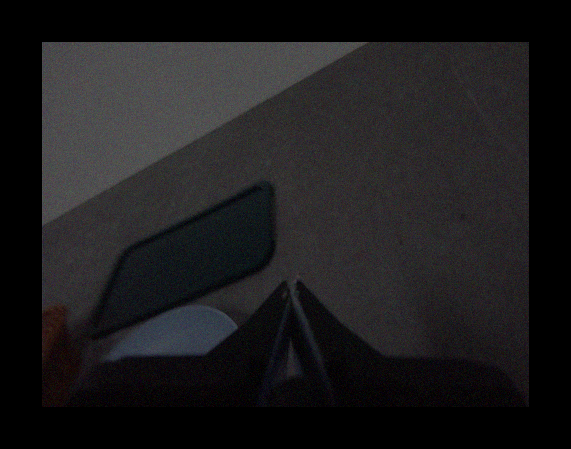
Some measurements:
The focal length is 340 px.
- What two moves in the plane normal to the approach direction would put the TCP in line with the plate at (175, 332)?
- Left by 11.6 centimetres, then down by 15.3 centimetres
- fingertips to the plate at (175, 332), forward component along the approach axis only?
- 17.5 centimetres
